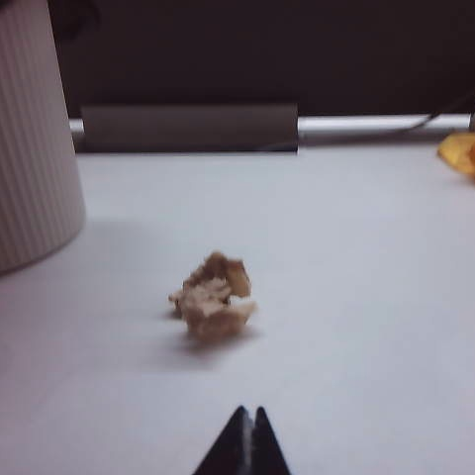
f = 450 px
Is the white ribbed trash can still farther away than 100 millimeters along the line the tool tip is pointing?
yes
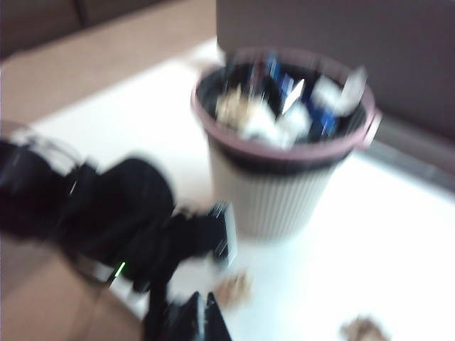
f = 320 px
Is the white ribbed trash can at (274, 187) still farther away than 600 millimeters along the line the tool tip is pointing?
no
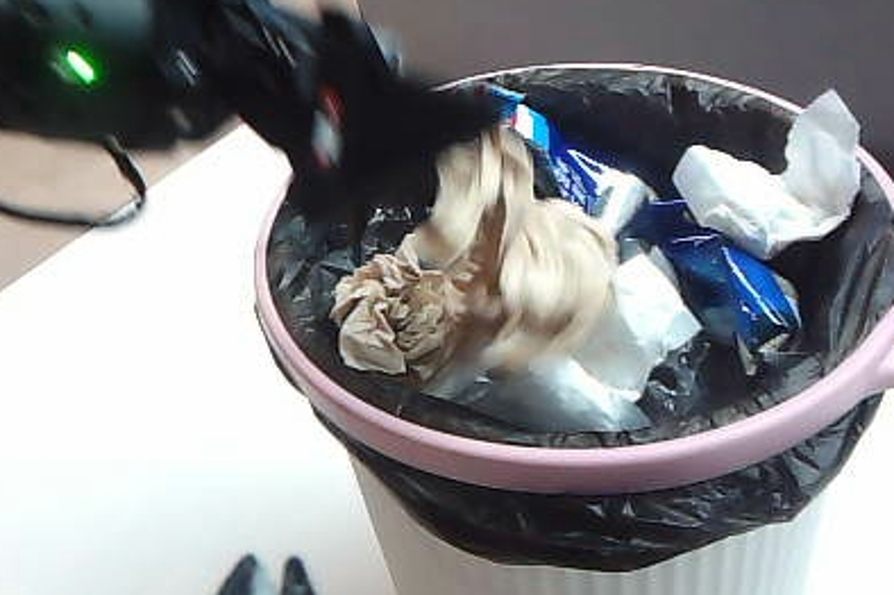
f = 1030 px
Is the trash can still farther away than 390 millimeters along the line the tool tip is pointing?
no
